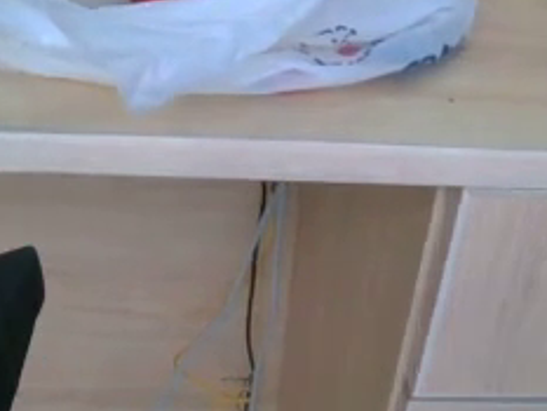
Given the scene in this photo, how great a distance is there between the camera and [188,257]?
37.10 inches

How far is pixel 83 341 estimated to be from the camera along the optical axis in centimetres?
101.1

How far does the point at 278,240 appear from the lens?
0.899 m

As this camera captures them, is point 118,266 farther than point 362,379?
Yes

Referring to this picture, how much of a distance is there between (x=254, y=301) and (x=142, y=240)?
15.5 centimetres

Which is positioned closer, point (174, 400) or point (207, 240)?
point (207, 240)

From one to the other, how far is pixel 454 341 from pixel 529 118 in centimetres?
12.2

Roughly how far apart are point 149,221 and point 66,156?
59.1 centimetres

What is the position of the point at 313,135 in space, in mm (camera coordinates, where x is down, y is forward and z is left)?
(-29, 343, -18)

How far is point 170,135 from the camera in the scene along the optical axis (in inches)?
13.04

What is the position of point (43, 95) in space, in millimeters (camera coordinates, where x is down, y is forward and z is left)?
(-49, 363, 104)

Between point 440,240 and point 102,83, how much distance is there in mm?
177

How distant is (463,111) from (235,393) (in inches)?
29.53

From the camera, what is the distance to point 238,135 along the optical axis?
0.337 meters

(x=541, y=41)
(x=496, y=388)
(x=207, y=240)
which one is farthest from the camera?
(x=207, y=240)

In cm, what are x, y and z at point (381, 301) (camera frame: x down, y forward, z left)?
(6.1, 47.5, -6.7)

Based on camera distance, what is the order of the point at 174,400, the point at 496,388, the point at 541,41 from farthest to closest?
the point at 174,400 > the point at 541,41 > the point at 496,388

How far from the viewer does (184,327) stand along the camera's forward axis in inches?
39.34

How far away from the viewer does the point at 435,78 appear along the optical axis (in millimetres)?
414

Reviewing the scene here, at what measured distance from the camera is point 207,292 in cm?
97.0

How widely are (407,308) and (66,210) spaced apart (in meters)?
0.584

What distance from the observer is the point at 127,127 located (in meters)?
0.334

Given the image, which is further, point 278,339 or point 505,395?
point 278,339
